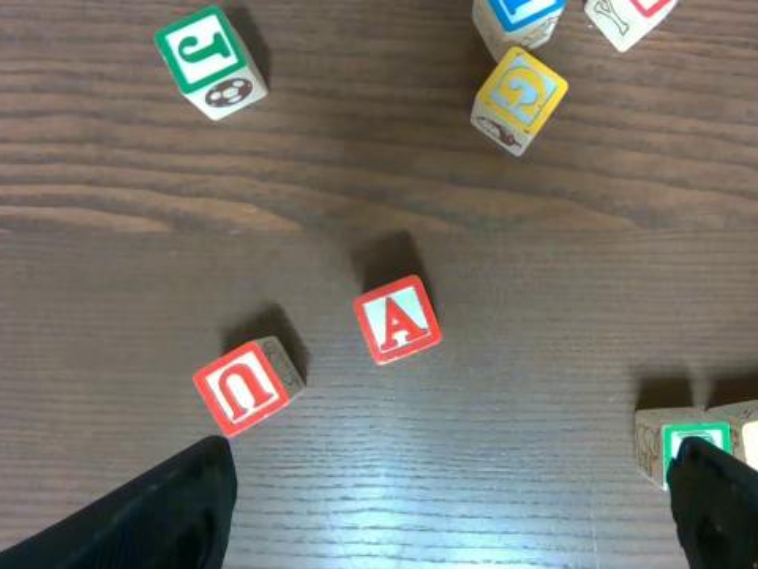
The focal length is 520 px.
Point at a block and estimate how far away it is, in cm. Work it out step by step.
Pixel: (201, 46)
Endpoints: (177, 81), (244, 46)
Span in the image = sqrt((244 - 177)^2 + (81 - 46)^2) = 76 px
Actual span ≈ 3.2 cm
Distance from the camera = focal length * actual span / span in the image = 520 * 3.2 / 76 = 21.9 cm
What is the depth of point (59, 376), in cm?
23.8
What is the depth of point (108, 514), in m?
0.064
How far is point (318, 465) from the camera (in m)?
0.242
